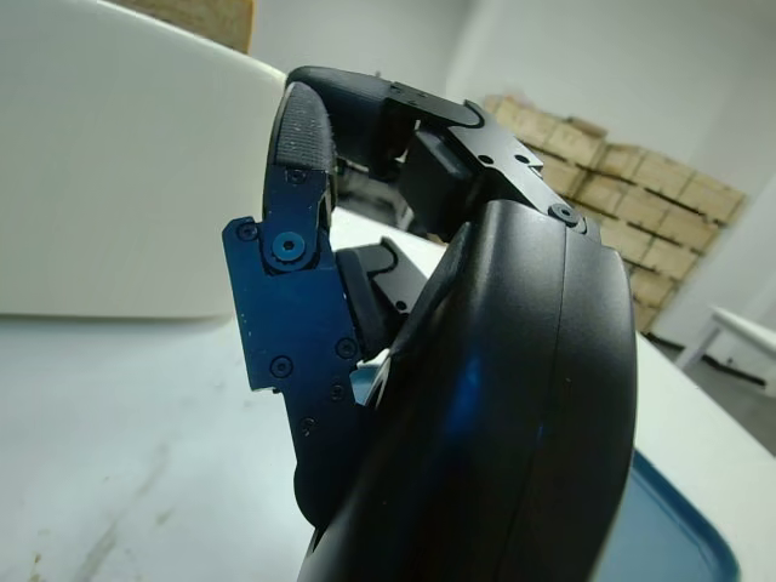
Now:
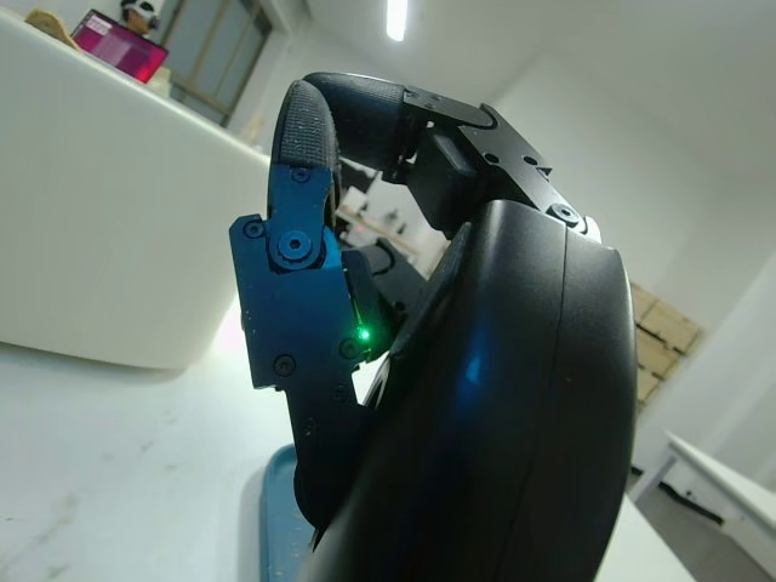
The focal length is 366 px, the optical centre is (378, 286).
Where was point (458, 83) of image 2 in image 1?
out of view
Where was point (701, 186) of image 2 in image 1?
[738, 34]
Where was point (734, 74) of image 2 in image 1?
out of view
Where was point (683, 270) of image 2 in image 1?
[722, 134]
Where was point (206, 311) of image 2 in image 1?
hidden
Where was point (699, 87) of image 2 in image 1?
out of view
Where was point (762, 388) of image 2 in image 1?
out of view
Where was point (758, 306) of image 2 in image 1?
out of view
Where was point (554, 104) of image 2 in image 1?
out of view
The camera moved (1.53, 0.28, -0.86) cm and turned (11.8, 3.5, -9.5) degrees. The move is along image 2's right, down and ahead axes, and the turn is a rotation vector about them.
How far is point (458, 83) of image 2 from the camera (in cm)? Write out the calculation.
Same point in image 1: out of view, so can't triangulate
Depth ≈ 330.9 cm
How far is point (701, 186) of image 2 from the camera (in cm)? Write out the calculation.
Same point in image 1: (738, 34)
Lens distortion: too large to triangulate
Depth ≈ 308.1 cm
